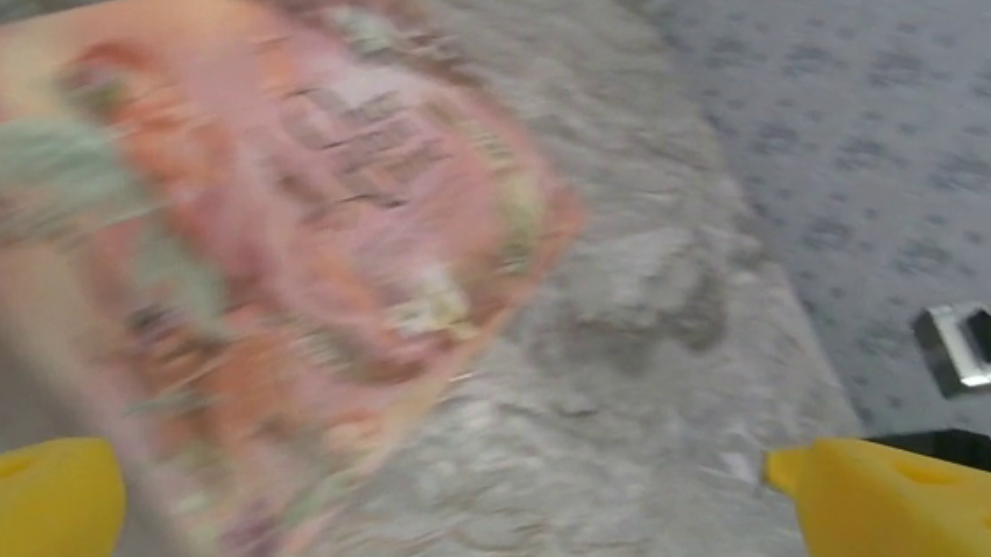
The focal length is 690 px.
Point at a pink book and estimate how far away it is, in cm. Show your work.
Location: (233, 208)
Edges: (81, 9), (412, 426)
Size in the image = sqrt((412 - 81)**2 + (426 - 9)**2) = 532 px
Physical size ~ 17.6 cm
Depth = focal length * physical size / size in the image = 690 * 17.6 / 532 = 22.8 cm
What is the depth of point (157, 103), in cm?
22.8
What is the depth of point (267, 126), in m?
0.252
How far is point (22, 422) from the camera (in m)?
0.197
